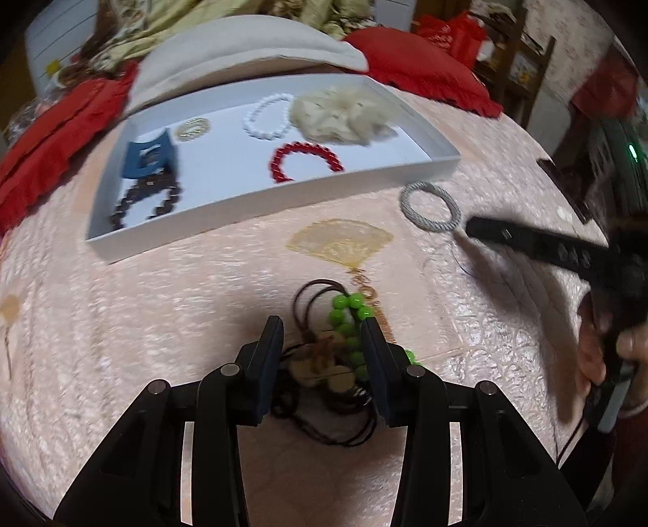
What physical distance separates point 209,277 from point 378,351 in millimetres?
118

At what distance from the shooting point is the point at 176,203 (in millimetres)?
179

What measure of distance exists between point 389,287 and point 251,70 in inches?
14.42

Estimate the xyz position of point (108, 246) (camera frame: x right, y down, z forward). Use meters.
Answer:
(-0.154, -0.014, 0.133)

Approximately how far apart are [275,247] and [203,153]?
13.8 centimetres

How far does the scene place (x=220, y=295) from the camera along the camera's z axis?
5.80 inches

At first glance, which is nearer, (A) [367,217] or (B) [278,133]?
(A) [367,217]

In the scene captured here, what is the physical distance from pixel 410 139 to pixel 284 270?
0.223 m

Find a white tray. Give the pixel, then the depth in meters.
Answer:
(263, 202), 0.166 meters

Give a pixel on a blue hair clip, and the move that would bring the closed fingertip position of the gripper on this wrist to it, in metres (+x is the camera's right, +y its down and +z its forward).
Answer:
[148,158], offset (-0.159, -0.133, 0.045)

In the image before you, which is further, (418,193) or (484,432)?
(418,193)

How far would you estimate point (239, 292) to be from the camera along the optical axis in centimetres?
15.0

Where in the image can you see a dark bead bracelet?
(146, 202)

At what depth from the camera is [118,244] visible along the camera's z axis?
13.7cm

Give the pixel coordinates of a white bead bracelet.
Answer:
(265,118)

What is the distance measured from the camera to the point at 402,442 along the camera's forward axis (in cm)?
11.2

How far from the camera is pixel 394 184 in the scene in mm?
203

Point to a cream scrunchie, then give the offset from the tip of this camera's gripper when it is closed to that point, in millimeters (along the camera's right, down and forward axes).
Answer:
(340,115), offset (20, -181, 82)

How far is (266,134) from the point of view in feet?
0.742

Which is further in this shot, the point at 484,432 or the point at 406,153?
the point at 406,153

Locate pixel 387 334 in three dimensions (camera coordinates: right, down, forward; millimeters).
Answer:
(41, 43, 146)

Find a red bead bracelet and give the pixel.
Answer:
[304,160]

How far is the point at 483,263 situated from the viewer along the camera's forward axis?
180 mm
